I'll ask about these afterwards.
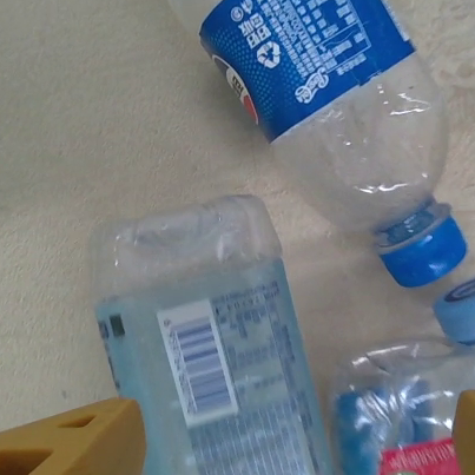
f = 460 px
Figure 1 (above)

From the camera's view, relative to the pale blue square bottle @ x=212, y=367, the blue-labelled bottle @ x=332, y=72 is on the right.
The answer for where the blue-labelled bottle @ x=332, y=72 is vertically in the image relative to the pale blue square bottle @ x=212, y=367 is up.
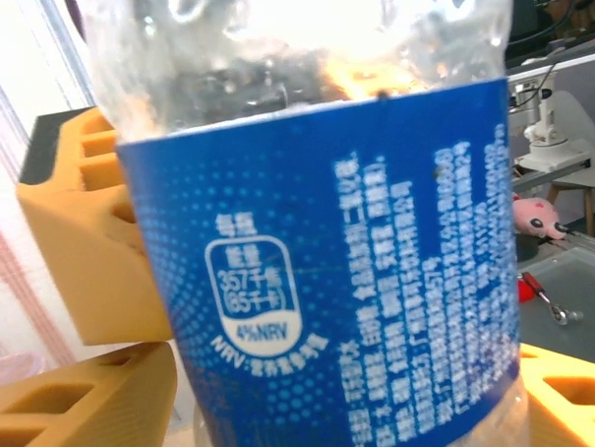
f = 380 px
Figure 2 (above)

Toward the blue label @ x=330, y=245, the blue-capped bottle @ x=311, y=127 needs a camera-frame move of 2 millimeters to the right, 14 millimeters down and 2 millimeters forward.
